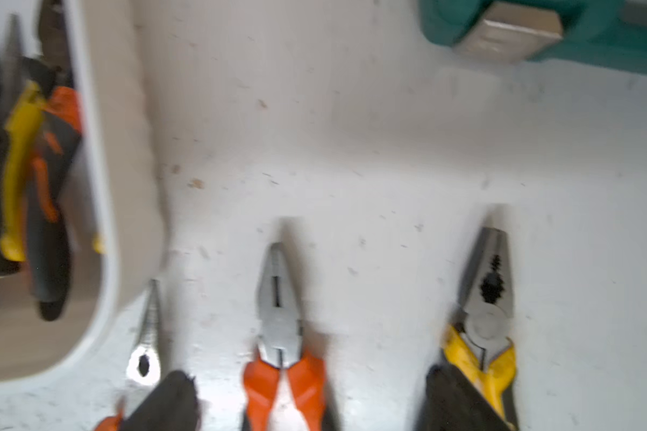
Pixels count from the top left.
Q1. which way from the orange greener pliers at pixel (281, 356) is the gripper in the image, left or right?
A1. right

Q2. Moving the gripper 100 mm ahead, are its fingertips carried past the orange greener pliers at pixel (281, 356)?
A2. Yes

